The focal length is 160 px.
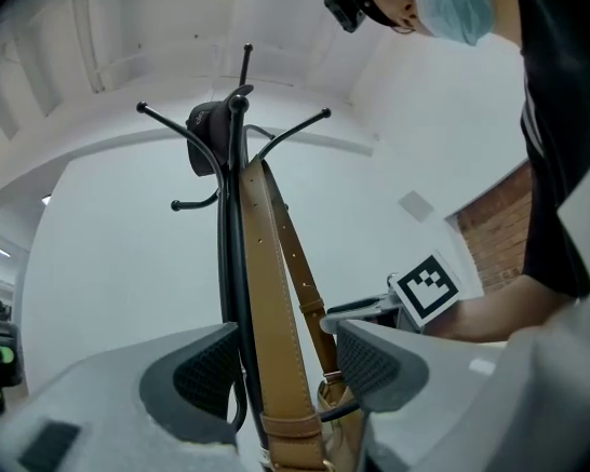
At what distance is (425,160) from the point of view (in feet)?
3.171

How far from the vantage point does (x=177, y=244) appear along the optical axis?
0.528 metres

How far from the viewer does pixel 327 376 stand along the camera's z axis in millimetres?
225

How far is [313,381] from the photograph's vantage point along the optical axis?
0.435 metres

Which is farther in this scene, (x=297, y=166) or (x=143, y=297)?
(x=297, y=166)

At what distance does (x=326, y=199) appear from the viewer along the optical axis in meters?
0.842

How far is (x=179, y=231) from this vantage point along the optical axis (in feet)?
1.810

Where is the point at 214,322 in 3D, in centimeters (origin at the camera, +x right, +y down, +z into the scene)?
(-26.0, 27.8, 45.3)

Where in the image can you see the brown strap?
[270,296]

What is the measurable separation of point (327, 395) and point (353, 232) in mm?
692

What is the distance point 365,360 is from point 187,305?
575 mm

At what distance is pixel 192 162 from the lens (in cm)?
28.0

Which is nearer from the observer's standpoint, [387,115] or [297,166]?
[297,166]

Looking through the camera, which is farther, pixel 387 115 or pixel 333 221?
pixel 387 115

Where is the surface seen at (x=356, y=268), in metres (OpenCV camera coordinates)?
(0.273, 0.143, 0.696)

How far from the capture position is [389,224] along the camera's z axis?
2.976 ft

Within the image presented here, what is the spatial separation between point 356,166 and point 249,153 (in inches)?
28.58

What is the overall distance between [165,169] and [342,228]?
3.049 feet
